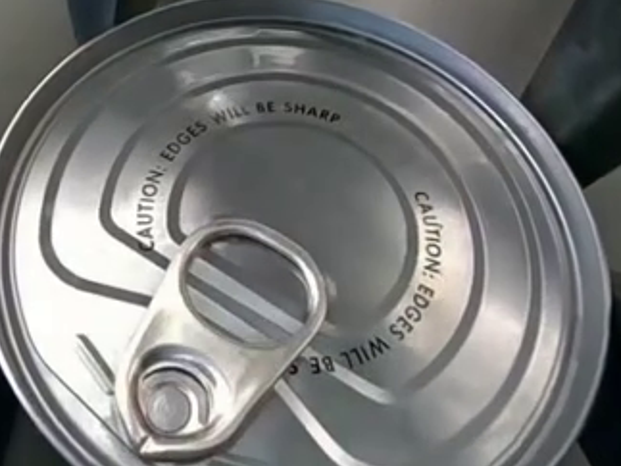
Query: Is the gap between the fingertips and the tin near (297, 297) smaller than 4.6 cm? Yes or no?
Result: yes
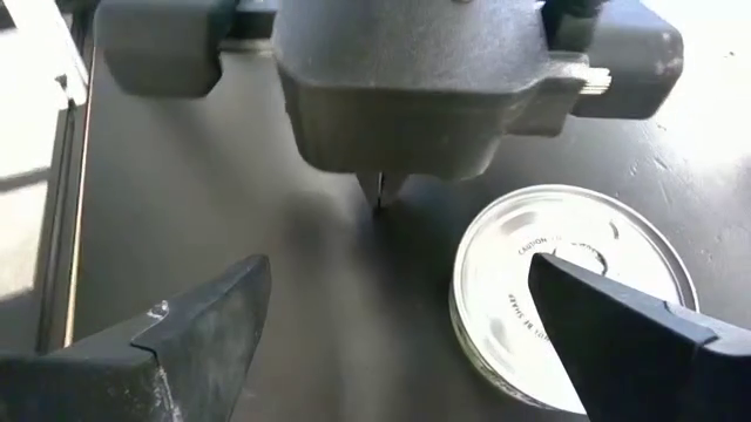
Query: Is the gap between the fingertips and the can smaller than 4 cm? Yes or no?
Result: no
